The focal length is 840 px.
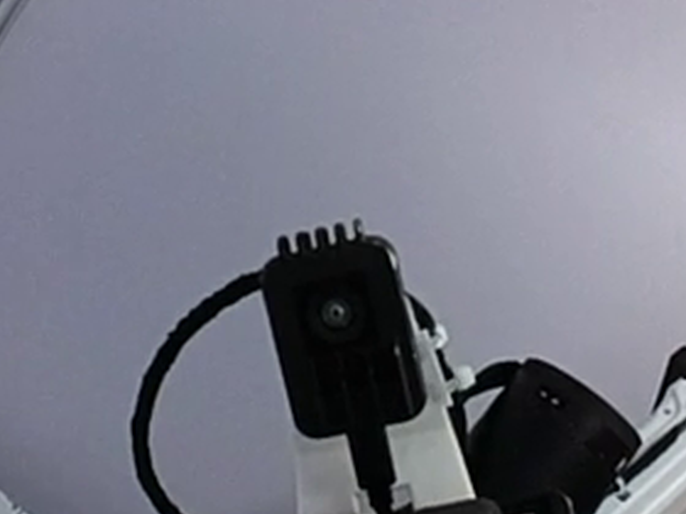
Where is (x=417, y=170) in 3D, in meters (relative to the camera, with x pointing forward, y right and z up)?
(0.774, 0.070, 0.081)

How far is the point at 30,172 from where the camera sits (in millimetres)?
828

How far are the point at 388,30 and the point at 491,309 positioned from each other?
0.929 feet

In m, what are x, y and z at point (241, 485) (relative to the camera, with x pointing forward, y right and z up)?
(0.774, -0.097, -0.218)

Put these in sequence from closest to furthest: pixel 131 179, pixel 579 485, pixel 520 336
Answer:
pixel 579 485 < pixel 520 336 < pixel 131 179

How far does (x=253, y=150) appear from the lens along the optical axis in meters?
0.796

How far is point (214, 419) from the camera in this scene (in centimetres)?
78.2

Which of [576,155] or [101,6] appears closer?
[576,155]

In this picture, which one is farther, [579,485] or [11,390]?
[11,390]

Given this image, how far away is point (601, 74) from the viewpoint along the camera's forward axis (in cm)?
75.5

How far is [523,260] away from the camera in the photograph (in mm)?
756

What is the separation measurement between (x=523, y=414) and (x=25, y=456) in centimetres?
66.9

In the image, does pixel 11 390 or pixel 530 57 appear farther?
pixel 11 390

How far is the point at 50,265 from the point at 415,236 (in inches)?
14.54

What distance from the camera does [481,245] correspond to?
76.2 cm

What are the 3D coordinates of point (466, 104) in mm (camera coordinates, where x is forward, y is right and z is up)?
(771, 116, 143)

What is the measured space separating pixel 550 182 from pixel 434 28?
0.184 m

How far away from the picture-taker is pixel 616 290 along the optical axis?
29.24 inches

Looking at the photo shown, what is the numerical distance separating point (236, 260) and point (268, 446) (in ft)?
0.587

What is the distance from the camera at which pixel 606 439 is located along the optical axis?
280 millimetres

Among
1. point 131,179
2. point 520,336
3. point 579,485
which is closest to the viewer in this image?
point 579,485

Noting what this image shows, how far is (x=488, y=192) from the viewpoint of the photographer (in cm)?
76.4

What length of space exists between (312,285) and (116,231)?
637mm
